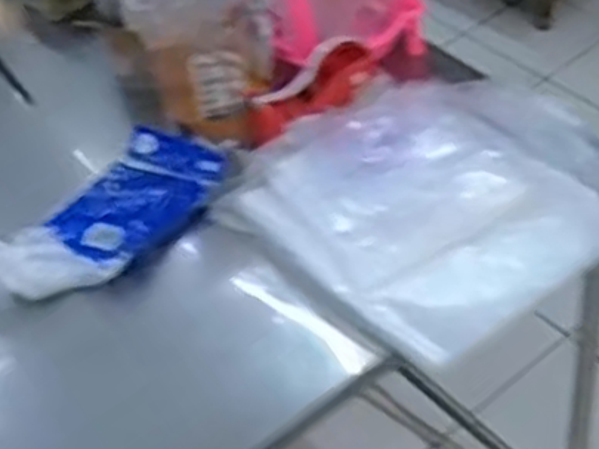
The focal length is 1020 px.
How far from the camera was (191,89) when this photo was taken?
3.737ft

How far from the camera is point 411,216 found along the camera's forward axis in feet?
3.417

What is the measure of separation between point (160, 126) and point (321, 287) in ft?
0.998

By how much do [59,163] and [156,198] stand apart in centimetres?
112.2

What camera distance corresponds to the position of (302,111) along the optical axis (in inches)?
44.21

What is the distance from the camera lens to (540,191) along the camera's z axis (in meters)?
1.038

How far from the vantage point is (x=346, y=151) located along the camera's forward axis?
1069mm

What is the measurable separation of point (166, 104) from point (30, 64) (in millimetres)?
971

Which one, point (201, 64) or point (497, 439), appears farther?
point (497, 439)

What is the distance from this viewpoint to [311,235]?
1037mm

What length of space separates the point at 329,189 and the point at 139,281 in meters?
0.220

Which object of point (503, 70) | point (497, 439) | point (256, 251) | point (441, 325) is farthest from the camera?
point (503, 70)

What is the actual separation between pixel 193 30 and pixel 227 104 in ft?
0.299

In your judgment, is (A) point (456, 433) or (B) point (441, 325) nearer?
(B) point (441, 325)

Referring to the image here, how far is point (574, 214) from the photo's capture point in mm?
1023

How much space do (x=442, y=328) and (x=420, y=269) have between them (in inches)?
3.38

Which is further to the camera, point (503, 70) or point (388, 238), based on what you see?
point (503, 70)

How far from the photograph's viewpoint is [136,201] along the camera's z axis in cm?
110.9

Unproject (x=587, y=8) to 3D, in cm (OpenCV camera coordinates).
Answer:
(75.4, -56.8, 262.0)

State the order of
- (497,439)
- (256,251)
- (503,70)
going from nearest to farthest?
1. (256,251)
2. (497,439)
3. (503,70)

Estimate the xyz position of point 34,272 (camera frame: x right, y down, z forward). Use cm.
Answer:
(-26.0, 4.8, 102.5)

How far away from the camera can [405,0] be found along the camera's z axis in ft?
4.047

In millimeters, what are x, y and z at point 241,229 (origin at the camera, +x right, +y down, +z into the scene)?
(-60, 5, 1072)
